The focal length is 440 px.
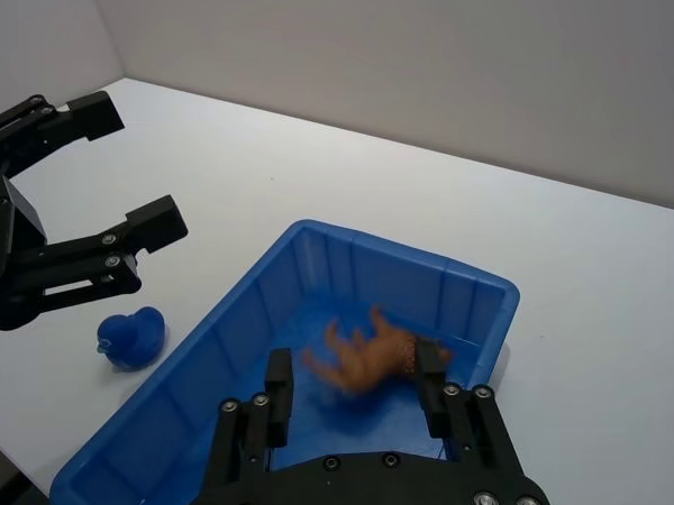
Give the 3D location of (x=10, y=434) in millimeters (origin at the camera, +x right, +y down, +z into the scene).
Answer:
(-241, 135, 328)

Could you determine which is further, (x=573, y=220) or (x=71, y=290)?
(x=573, y=220)

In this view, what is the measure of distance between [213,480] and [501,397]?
0.247 meters

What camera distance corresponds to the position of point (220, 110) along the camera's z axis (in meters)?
0.688

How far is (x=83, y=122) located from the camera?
20.3 cm

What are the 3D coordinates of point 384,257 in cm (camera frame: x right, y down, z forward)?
(3.6, 0.4, 33.0)

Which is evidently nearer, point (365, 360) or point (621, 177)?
point (365, 360)

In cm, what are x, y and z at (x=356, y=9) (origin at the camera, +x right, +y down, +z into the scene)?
(2.3, -28.0, 50.4)

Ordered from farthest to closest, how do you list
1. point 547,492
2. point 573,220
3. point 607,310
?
point 573,220, point 607,310, point 547,492

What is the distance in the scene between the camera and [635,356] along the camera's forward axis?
32.7 centimetres

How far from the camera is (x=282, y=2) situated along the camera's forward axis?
21.65 inches

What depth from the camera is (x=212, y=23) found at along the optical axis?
2.070 feet

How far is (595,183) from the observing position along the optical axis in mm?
481

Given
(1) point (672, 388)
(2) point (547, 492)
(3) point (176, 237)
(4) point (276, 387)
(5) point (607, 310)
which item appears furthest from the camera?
(5) point (607, 310)

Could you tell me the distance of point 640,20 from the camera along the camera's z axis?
374 mm

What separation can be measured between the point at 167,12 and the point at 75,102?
0.569 m

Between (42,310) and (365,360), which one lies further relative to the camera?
(365,360)

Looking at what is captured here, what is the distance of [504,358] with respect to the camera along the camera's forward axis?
334 mm

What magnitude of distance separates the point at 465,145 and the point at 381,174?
0.367 feet

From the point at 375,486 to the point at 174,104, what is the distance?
0.734 meters

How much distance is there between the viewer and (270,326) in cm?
35.1

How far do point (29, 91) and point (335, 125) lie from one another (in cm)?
50.0

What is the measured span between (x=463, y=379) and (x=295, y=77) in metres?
0.472
